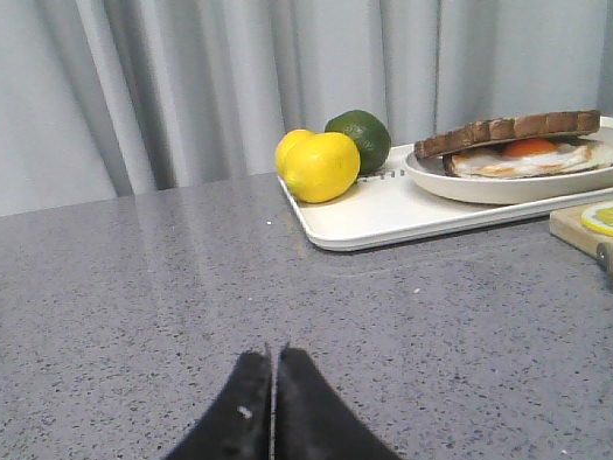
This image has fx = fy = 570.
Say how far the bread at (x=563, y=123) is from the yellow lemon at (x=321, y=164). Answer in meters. Around 0.203 meters.
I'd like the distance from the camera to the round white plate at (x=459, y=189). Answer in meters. It's 0.462 meters away.
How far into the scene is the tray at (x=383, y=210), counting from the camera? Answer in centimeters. Roughly 50.4 centimeters from the viewpoint.
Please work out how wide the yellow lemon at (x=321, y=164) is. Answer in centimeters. 7.7 centimeters wide.
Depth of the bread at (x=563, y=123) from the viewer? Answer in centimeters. It's about 48.1 centimeters away.
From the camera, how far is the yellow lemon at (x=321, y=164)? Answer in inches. About 20.6 inches.
